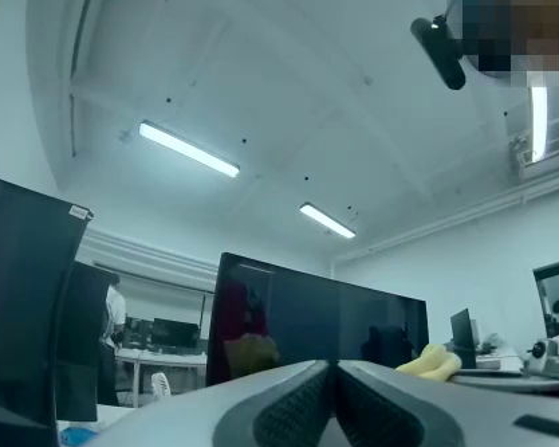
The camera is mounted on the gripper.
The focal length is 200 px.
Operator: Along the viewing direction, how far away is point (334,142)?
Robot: It's about 269.7 cm away.
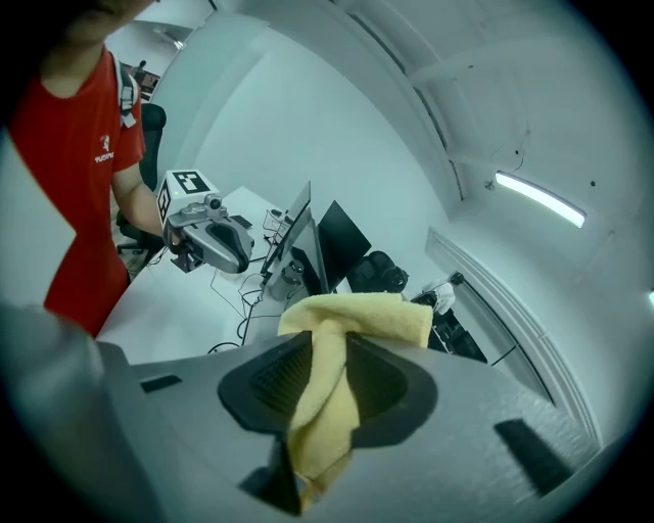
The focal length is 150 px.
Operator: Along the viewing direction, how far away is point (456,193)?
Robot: It's about 274.9 cm away.
